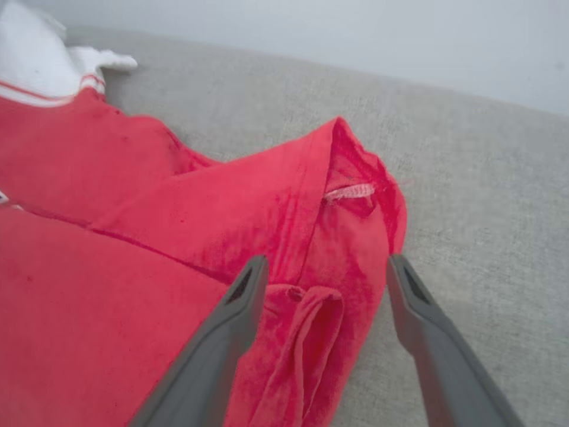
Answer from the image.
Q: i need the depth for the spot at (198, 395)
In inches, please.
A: 2.5 in
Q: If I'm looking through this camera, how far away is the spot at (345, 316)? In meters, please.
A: 0.143 m
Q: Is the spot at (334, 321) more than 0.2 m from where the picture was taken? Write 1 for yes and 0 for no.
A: 0
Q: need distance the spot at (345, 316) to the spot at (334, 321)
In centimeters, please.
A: 0.8 cm
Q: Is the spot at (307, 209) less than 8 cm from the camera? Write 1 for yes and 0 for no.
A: 0
